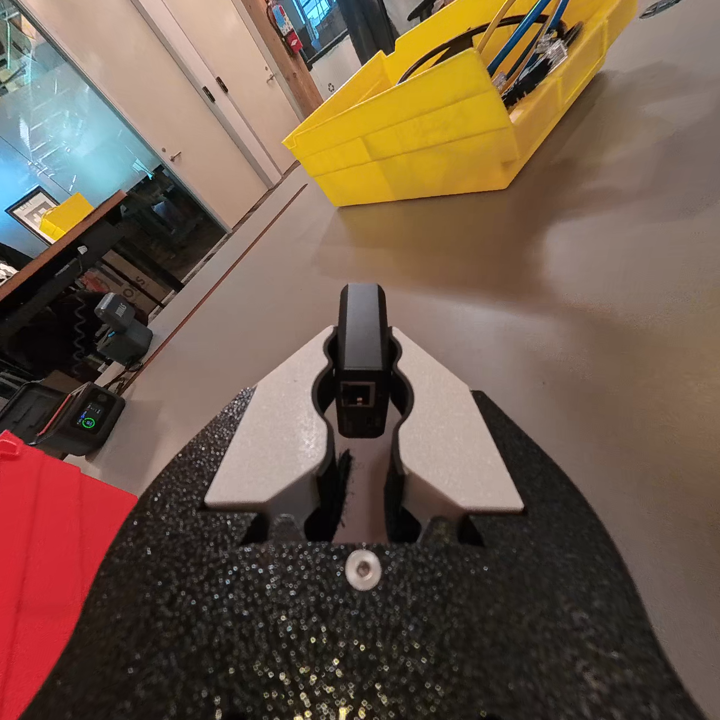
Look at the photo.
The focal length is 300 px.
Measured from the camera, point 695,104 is 20.6 centimetres away.
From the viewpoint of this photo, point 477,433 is 8.0 centimetres away.
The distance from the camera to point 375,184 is 34.9 centimetres.
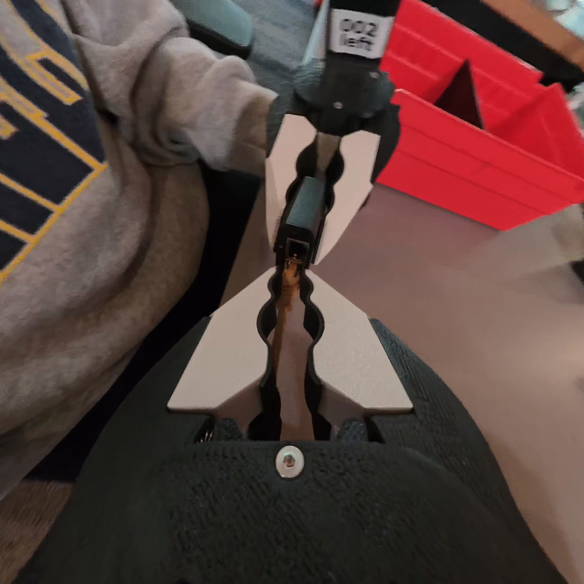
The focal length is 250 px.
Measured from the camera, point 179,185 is 26.8 centimetres away.
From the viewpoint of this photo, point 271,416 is 19.2 centimetres away.
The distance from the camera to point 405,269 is 28.7 centimetres.
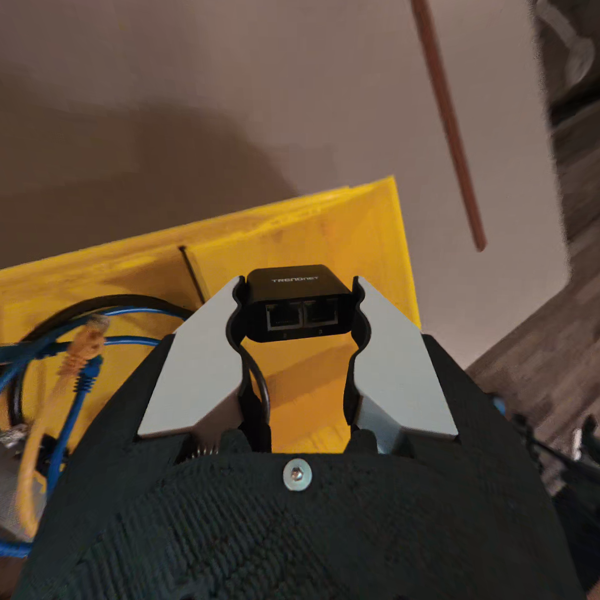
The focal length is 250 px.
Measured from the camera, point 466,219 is 33.0 centimetres away.
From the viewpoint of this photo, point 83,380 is 18.1 centimetres away.
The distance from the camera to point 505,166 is 33.5 centimetres.
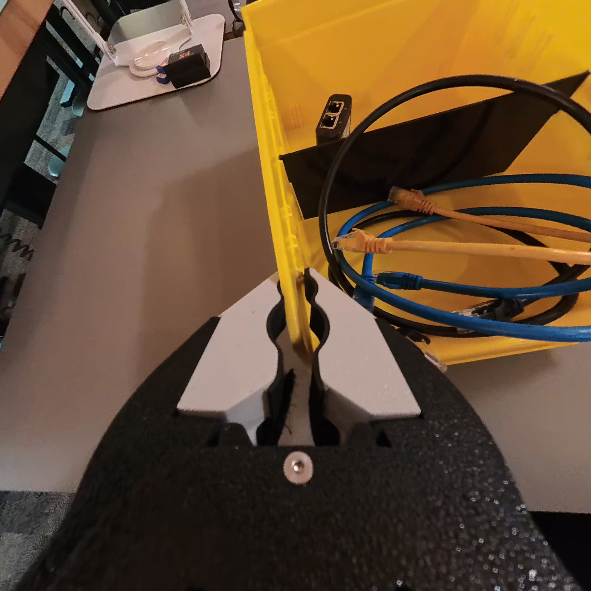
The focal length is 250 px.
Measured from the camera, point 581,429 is 15.7 centimetres away.
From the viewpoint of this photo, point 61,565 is 4.1 centimetres away.
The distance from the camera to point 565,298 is 13.9 centimetres.
